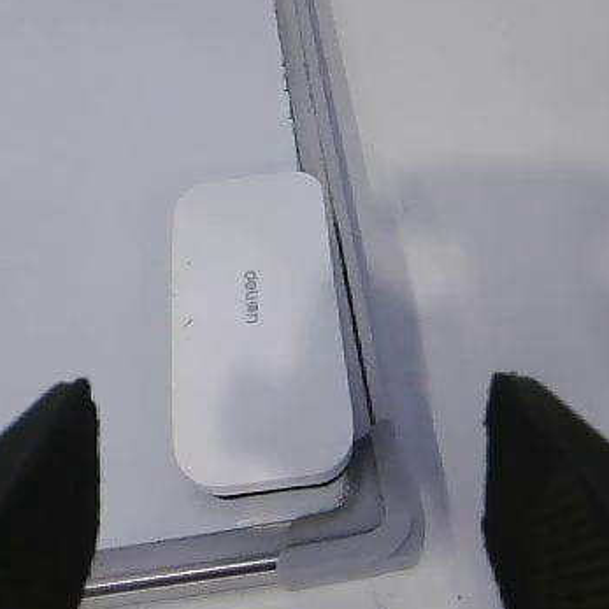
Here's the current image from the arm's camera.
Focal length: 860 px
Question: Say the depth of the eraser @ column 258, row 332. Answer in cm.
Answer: 29.2 cm

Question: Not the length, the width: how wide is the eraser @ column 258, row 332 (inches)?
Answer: 2.2 in

